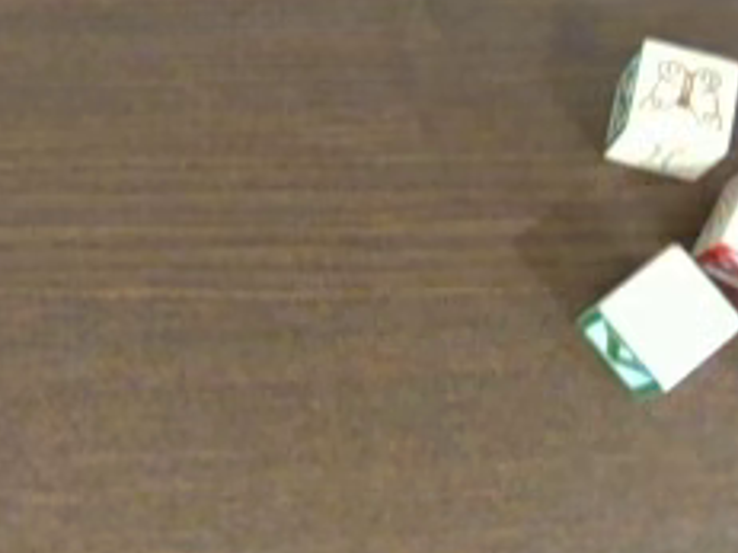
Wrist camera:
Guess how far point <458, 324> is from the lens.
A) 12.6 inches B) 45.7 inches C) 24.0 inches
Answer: A
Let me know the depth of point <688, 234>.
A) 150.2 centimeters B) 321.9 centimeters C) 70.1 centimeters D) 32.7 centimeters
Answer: D
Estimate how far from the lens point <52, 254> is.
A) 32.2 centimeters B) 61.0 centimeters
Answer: A
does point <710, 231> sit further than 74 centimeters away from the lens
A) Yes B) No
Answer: B
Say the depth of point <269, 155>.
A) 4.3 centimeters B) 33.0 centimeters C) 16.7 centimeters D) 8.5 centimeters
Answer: B
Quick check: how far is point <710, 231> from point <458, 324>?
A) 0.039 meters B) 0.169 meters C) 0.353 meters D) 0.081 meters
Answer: D
